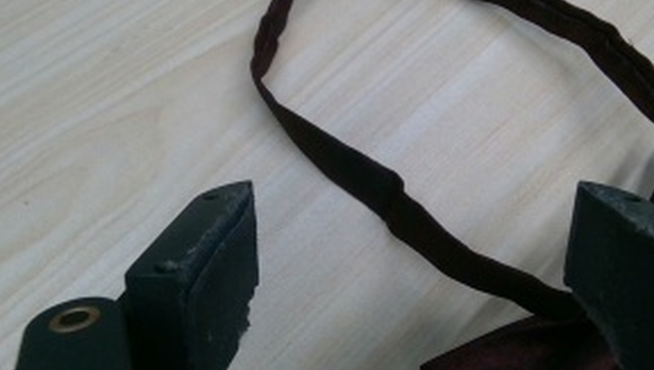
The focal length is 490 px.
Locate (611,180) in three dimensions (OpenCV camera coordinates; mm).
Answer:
(93, -1, 152)

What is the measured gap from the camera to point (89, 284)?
0.486 feet

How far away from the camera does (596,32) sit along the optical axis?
0.159 meters

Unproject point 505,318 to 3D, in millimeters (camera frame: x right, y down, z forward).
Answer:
(51, 38, 136)

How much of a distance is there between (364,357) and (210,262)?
7.3cm

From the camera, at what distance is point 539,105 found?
0.543ft

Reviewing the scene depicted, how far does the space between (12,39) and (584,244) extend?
0.206 metres

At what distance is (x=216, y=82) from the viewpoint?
0.583 ft

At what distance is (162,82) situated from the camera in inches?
7.05

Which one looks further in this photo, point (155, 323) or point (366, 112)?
point (366, 112)

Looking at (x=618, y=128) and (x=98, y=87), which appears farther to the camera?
(x=98, y=87)

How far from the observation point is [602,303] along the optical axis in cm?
8.4

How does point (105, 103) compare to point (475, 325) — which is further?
point (105, 103)

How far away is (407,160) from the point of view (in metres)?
0.160

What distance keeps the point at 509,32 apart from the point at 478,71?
0.075 feet

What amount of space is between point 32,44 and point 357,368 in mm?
166

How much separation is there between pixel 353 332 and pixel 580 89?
115 millimetres

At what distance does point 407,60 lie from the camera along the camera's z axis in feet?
0.581

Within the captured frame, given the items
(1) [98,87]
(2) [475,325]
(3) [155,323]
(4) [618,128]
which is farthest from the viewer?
(1) [98,87]

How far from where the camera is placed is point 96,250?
6.03 inches

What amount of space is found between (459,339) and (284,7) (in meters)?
0.133

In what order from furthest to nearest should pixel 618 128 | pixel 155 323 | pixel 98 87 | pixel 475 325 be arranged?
1. pixel 98 87
2. pixel 618 128
3. pixel 475 325
4. pixel 155 323

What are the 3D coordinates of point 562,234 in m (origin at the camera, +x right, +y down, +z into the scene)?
(0.072, 0.015, 0.145)
